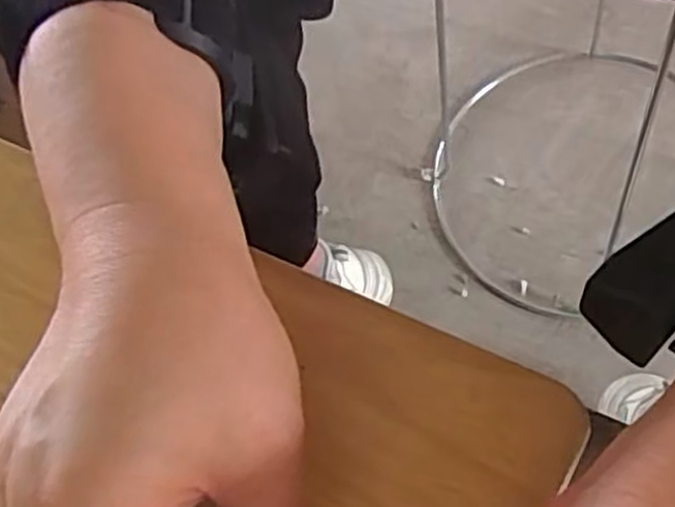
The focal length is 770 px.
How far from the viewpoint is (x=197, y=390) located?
197mm

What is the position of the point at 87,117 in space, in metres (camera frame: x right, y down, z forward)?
(-0.068, -0.036, 0.233)

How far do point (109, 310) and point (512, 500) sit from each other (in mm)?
132

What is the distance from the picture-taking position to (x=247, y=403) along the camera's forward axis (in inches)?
7.94

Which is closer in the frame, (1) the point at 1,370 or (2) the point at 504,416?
(2) the point at 504,416

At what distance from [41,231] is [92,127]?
3.79 inches

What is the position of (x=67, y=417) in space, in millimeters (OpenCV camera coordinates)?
(-65, 41, 192)

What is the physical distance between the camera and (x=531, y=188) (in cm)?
87.2

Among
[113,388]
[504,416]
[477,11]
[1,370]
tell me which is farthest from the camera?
[477,11]

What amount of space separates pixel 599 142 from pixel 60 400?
796mm

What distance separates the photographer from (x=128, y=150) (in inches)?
8.94

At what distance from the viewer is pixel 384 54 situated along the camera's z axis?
0.995m

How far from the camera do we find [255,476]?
0.204 m

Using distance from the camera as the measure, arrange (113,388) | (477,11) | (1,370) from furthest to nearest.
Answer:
(477,11)
(1,370)
(113,388)

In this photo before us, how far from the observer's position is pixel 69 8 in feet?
0.810

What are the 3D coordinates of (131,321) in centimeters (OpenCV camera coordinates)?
(-5.1, 1.8, 20.0)

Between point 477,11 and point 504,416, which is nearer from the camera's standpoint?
point 504,416

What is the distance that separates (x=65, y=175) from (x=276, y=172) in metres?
0.081

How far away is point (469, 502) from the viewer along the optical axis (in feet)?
0.770

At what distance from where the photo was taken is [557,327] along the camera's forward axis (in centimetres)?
78.3

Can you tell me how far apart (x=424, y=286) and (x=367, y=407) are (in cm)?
58.5

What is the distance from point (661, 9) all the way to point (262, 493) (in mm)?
896
